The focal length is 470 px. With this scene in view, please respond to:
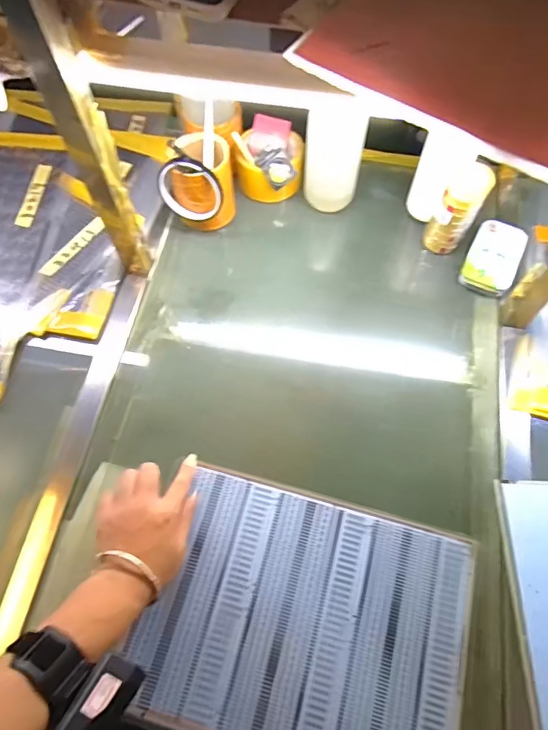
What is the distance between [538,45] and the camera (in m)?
0.46

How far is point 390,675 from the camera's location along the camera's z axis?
0.45 m

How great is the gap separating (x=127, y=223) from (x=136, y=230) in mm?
32

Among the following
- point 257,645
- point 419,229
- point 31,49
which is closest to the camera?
point 31,49

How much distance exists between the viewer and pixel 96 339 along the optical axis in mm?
597

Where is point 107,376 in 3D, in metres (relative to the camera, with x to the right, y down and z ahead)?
(-0.203, 0.014, 0.578)

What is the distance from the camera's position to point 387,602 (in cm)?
47.8

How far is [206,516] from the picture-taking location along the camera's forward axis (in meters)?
0.51

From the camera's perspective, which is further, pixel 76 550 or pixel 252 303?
pixel 252 303

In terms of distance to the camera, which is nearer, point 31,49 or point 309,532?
point 31,49

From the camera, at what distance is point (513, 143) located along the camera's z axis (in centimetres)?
51.8

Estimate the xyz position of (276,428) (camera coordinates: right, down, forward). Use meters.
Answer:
(0.004, 0.079, 0.589)

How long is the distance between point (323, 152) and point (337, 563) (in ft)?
1.65

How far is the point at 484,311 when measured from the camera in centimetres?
61.9

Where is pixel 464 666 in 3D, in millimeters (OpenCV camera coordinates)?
(183, 289, 455)

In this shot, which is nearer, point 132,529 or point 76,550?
point 132,529

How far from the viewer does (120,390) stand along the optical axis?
0.58 m

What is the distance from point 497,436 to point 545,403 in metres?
0.07

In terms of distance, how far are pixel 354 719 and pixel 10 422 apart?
1.628ft

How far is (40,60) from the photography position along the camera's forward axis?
385 millimetres

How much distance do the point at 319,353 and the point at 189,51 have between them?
0.37 m

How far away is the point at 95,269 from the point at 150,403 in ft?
0.67

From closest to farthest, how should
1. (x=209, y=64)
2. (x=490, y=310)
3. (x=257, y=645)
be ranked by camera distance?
1. (x=257, y=645)
2. (x=209, y=64)
3. (x=490, y=310)
